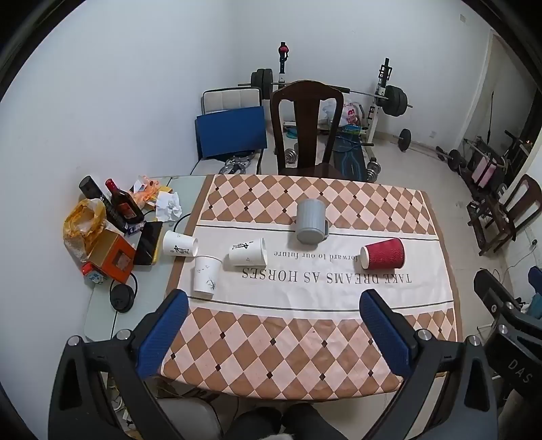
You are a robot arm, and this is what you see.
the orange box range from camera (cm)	46
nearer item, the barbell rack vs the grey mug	grey mug
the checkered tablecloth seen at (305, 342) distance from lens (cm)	43
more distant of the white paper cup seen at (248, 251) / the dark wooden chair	dark wooden chair
